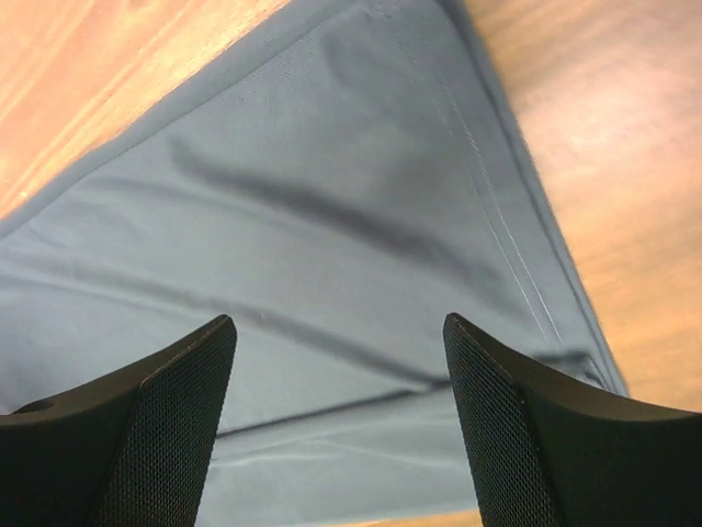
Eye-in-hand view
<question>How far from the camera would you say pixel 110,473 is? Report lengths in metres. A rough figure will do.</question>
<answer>0.07</answer>
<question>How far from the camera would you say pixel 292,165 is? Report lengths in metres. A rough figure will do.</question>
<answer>0.20</answer>
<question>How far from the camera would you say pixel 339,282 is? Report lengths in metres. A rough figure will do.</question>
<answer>0.23</answer>
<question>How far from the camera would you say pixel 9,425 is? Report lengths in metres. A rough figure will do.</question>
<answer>0.06</answer>
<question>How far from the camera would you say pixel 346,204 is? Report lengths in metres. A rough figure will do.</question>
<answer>0.21</answer>
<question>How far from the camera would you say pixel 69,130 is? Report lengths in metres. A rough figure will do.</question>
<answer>0.22</answer>
